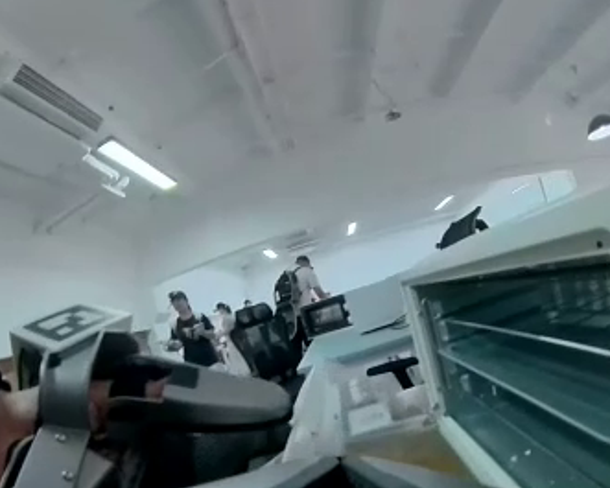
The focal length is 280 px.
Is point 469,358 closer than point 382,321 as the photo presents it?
Yes

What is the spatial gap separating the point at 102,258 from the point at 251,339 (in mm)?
2786

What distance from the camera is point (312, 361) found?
113.0 centimetres

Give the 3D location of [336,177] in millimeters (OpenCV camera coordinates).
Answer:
(454, -999, 4225)

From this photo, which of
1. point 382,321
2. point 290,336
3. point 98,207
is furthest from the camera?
point 98,207

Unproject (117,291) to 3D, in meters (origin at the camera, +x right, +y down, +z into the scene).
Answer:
(-2.654, 0.543, 3.566)

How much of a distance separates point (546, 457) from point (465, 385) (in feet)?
0.513

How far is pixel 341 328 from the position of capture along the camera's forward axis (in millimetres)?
1783

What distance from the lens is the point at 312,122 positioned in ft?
13.311

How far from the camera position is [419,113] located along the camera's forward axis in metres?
4.157

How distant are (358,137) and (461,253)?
444.1 cm

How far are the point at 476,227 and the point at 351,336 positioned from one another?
3.076 ft

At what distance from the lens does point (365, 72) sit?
331.9 centimetres

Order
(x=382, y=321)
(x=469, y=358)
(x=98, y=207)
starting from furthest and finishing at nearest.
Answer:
(x=98, y=207), (x=382, y=321), (x=469, y=358)

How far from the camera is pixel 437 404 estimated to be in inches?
12.78

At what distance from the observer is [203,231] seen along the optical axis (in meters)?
4.275

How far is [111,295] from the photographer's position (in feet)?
11.291

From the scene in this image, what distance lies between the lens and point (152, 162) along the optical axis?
2.781m

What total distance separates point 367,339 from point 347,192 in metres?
3.218

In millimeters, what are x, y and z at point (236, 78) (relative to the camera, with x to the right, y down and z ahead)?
(-693, -1676, 2735)

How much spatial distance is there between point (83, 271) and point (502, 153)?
20.643 ft

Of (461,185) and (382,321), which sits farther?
(461,185)

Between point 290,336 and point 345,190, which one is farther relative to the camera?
point 345,190
